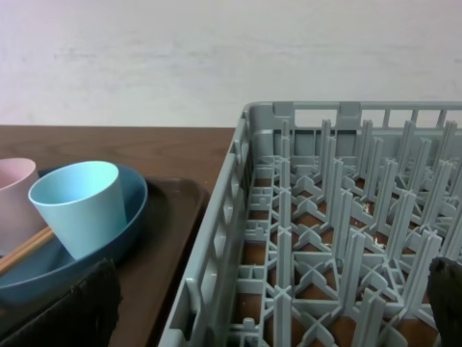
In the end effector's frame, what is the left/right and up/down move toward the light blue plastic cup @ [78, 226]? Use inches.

left: 6.4 in, down: 3.2 in

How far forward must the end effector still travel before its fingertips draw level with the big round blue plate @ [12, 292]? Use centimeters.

approx. 10.6 cm

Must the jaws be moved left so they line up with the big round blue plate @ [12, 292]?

yes

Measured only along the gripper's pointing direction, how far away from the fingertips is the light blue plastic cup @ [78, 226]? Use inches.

approx. 6.0 in

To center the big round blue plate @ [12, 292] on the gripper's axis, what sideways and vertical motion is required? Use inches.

left: 7.8 in, down: 4.5 in

